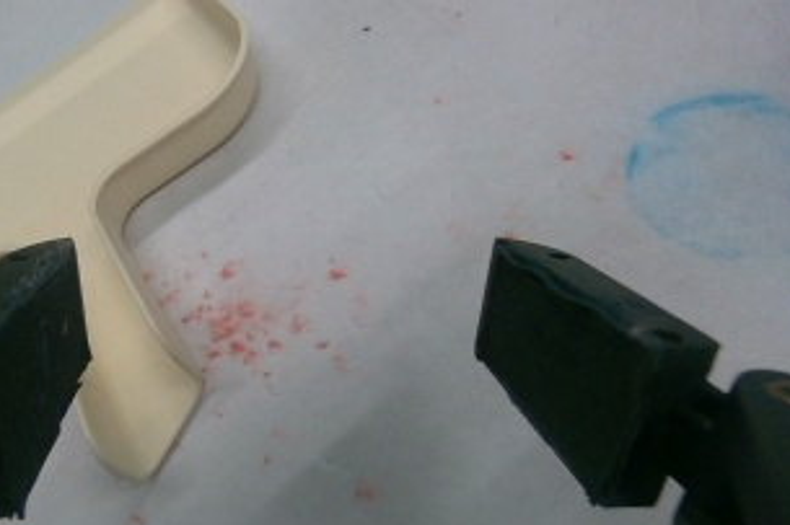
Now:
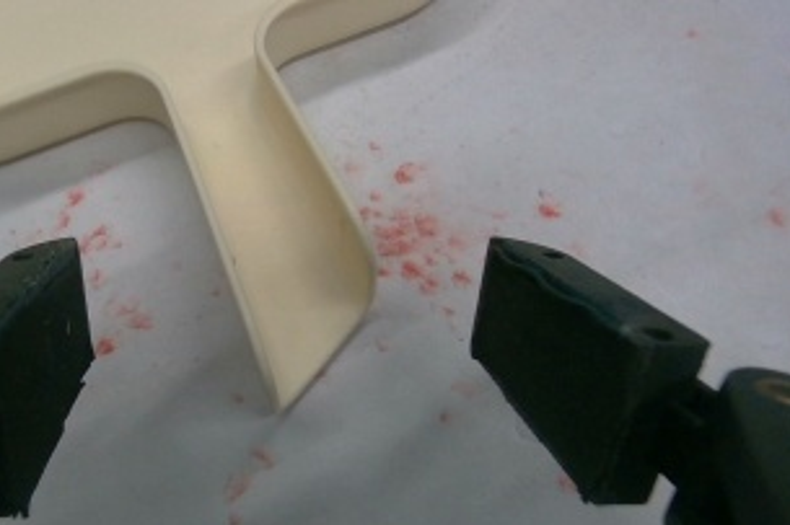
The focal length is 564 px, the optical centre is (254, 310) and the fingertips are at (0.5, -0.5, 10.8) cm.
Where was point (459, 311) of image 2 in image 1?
[275, 372]
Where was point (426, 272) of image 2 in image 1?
[247, 347]
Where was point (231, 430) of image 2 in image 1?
[115, 503]
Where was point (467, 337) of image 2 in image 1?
[284, 390]
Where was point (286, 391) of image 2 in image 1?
[149, 465]
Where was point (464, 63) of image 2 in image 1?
[268, 169]
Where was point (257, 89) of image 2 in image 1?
[98, 246]
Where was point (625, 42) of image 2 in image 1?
[387, 121]
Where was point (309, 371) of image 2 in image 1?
[165, 445]
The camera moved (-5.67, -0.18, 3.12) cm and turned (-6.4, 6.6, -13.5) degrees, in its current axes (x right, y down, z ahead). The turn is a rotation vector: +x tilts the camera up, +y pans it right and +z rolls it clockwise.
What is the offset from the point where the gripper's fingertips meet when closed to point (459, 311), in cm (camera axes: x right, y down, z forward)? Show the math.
In image 1: (275, 372)
Lens distortion: small
Corrected for the turn = (275, 372) rotated by (6.4, -6.6, 13.5) degrees = (203, 305)
Disparity in x = 203 − 459 = -256 px
Pixels from centre = 203 − 254 = -51 px
Depth = (focal length × move right − pixels from centre × move ahead) ÷ disparity = (564 × (-5.67) − (-51) × 3.12) ÷ (-256) = (-3197.88 − (-159.12)) ÷ (-256) = -3038.76 ÷ (-256) = 11.9 cm
Right of the camera = (x − centre x) × depth ÷ focal length = (459 − 254) × 11.9 ÷ 564 = 4.3 cm
Down from the camera = (y − centre y) × depth ÷ focal length = (311 − 310) × 11.9 ÷ 564 = 0.0 cm
Offset = (right, down, depth) − fingertips = (4.3, 0.0, 11.9) − (0.5, -0.5, 10.8) = (3.8, 0.5, 1.1) cm
Would the fingertips close on that exact spot? maybe
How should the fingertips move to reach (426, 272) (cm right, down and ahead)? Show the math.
In image 1: (247, 347)
Lens distortion: small
Corrected for the turn = (247, 347) rotated by (6.4, -6.6, 13.5) degrees = (181, 274)
Disparity in x = 181 − 426 = -245 px
Pixels from centre = 181 − 254 = -73 px
Depth = (focal length × move right − pixels from centre × move ahead) ÷ disparity = (564 × (-5.67) − (-73) × 3.12) ÷ (-245) = (-3197.88 − (-227.76)) ÷ (-245) = -2970.12 ÷ (-245) = 12.1 cm
Right of the camera = (x − centre x) × depth ÷ focal length = (426 − 254) × 12.1 ÷ 564 = 3.7 cm
Down from the camera = (y − centre y) × depth ÷ focal length = (272 − 310) × 12.1 ÷ 564 = -0.8 cm
Offset = (right, down, depth) − fingertips = (3.7, -0.8, 12.1) − (0.5, -0.5, 10.8) = (3.2, -0.3, 1.3) cm
Would the fingertips close on that exact spot? maybe
